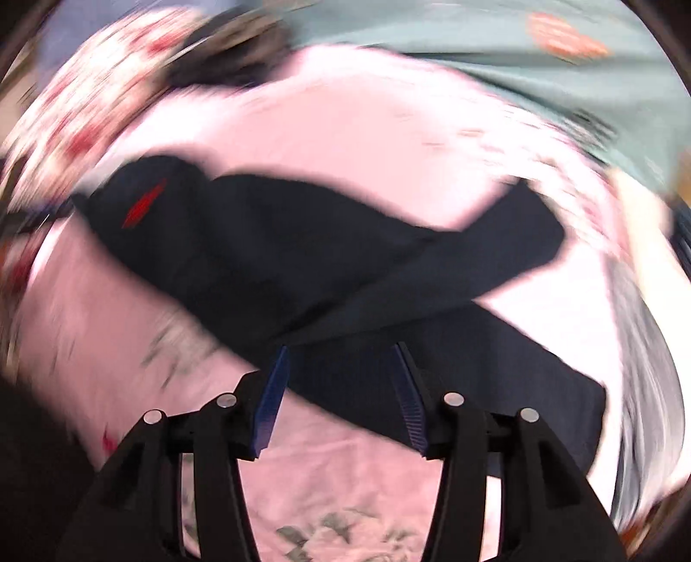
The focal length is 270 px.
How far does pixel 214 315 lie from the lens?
0.178m

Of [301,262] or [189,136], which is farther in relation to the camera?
[189,136]

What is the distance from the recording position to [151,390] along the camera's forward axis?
15.7 centimetres

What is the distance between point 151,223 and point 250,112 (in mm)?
238

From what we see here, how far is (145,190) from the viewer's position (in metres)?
0.199

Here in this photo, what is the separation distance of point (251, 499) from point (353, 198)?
26.6cm

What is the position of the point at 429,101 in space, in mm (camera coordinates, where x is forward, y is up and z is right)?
(352, 303, 147)

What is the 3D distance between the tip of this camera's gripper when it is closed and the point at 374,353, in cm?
5.7

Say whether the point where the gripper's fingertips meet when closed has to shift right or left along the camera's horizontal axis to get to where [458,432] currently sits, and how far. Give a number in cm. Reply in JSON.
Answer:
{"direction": "right", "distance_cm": 3.1}

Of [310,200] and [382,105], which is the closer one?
[310,200]

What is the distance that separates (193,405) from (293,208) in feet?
0.593

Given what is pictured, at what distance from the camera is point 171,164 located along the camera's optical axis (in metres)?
0.227

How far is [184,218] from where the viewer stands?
19.9 cm

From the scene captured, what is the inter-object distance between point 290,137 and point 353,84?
0.184 meters

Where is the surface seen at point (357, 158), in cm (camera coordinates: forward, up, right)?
(28.2, 14.3, 1.8)

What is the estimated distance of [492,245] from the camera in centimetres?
24.4

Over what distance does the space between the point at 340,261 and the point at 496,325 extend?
0.145 meters

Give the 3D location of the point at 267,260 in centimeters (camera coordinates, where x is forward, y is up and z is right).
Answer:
(20.1, 1.8, -5.8)

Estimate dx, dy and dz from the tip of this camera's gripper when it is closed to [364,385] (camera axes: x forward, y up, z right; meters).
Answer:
(0.039, -0.032, 0.014)

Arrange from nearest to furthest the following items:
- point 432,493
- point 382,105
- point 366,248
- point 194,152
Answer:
point 432,493 < point 366,248 < point 194,152 < point 382,105

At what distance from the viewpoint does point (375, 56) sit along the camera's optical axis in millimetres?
375

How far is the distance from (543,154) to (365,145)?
0.349 m

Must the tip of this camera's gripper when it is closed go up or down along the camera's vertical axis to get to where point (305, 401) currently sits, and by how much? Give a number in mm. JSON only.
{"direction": "down", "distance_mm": 43}

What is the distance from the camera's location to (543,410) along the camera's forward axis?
16.9cm

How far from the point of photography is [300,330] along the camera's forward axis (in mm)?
182

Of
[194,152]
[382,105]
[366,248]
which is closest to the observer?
[366,248]

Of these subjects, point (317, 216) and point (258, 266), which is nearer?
point (258, 266)
